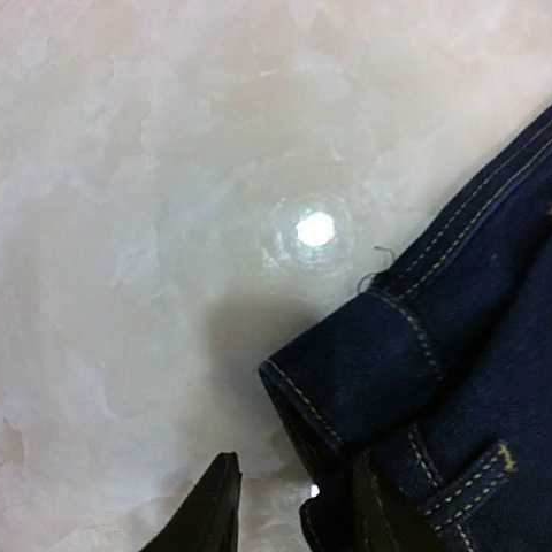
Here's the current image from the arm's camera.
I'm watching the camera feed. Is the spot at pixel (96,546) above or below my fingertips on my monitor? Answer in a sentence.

In the 2D image, the spot at pixel (96,546) is below the fingertips.

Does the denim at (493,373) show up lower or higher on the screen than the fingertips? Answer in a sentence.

In the picture, the denim at (493,373) appears higher than the fingertips.

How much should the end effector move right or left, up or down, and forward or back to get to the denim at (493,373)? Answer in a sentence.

The fingertips will meet the denim at (493,373) after a gripper-frame move of 0.055 m to the right, 0.019 m up and 0.015 m forward.

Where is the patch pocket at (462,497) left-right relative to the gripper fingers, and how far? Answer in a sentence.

Seen from the wrist camera, the patch pocket at (462,497) is offset from the fingertips by 0.044 m to the right.

